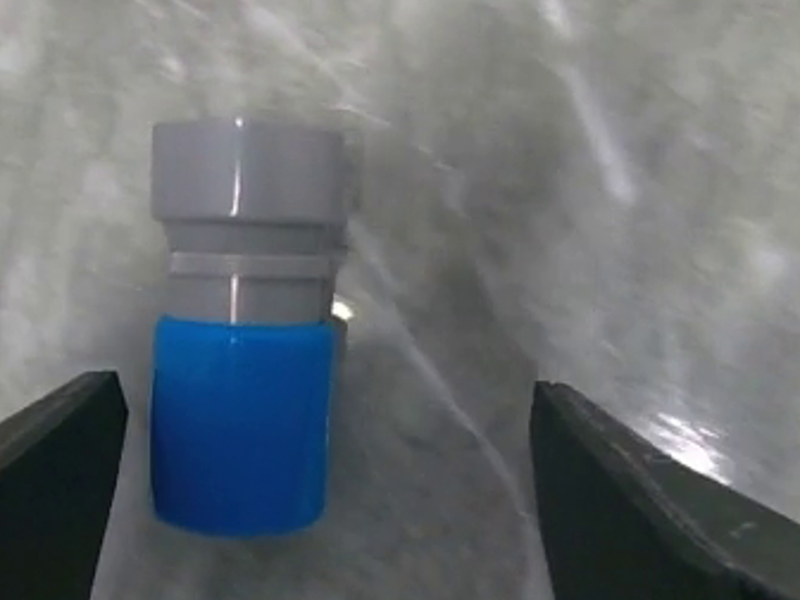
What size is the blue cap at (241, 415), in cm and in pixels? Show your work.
Physical size ≈ 3.1 cm
Opposite edges: (236, 536), (245, 325)
Apparent size = √((245 - 236)² + (536 - 325)²) = 211 px
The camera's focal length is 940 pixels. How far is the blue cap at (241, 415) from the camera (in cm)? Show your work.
Distance from the camera = focal length · physical size / apparent size = 940 · 3.1 / 211 = 13.8 cm
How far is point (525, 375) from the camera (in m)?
0.158
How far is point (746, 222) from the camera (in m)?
0.156
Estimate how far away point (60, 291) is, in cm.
16.1
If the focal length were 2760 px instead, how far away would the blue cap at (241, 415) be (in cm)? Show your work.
Distance from the camera = focal length · physical size / apparent size = 2760 · 3.1 / 211 = 40.5 cm
